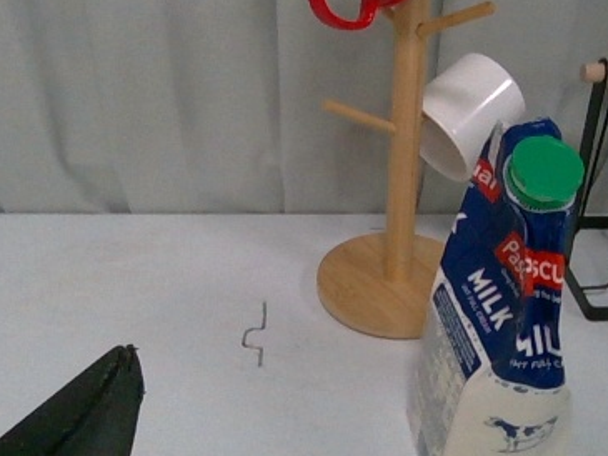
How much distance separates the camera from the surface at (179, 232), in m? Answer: Roughly 0.606 metres from the viewpoint.
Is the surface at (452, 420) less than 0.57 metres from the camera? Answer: yes
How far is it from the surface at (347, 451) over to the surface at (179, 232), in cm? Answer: Approximately 28.2 centimetres.
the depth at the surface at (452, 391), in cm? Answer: I'd estimate 32.8 centimetres.
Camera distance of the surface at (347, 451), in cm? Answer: I'd estimate 39.8 centimetres.
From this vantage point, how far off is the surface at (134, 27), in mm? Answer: It's roughly 500 millimetres from the lens.
